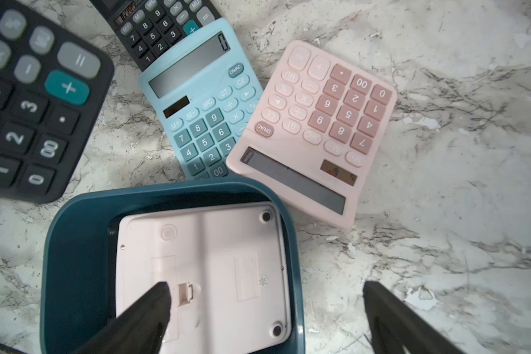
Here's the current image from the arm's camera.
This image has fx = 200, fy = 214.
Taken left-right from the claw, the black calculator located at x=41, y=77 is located 14.8 cm to the left.
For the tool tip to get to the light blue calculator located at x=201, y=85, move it 6.7 cm to the left, 7.6 cm up and 17.2 cm forward.
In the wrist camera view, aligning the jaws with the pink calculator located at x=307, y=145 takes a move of 4.0 cm to the right and 3.1 cm up.
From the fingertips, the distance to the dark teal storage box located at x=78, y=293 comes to 24.0 cm.
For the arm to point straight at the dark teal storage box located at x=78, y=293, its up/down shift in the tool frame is 11.0 cm down.
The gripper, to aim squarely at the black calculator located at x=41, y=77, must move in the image up.
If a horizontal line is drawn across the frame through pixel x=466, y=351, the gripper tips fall above it.
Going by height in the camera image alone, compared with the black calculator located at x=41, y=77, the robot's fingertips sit lower.
